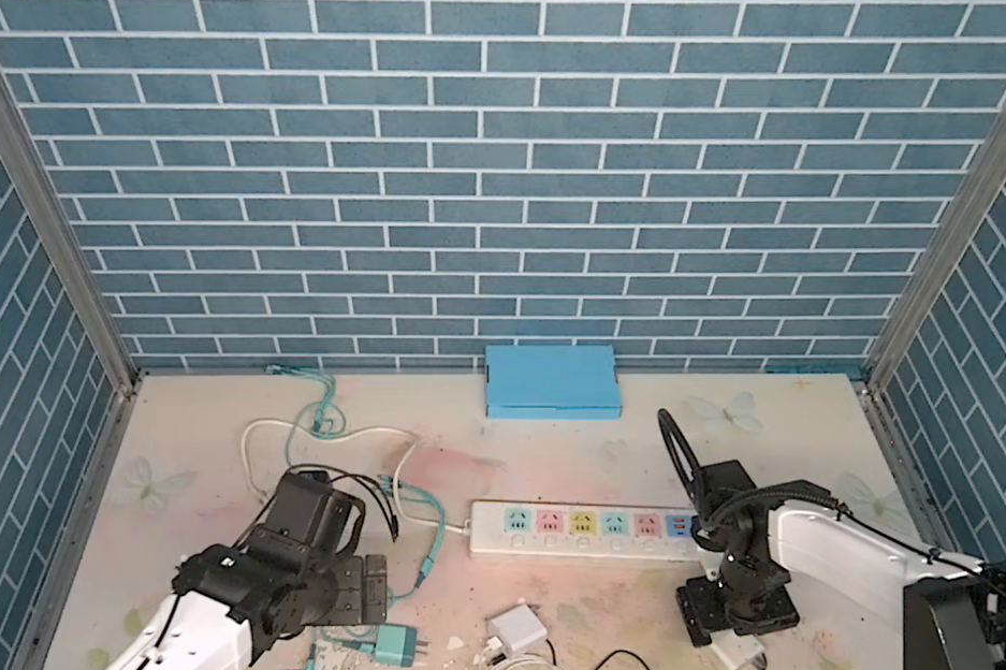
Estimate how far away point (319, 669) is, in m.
0.93
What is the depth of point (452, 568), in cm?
102.9
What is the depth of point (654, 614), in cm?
98.2
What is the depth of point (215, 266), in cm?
112.2
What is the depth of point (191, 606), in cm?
54.9
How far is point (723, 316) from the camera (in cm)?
120.1
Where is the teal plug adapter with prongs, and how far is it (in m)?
(397, 643), 0.923 m
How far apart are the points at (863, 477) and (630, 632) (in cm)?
44.0
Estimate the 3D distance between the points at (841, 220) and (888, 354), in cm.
29.0
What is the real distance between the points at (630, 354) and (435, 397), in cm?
31.8
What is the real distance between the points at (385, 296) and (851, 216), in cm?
65.7
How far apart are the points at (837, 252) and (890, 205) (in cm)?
8.7
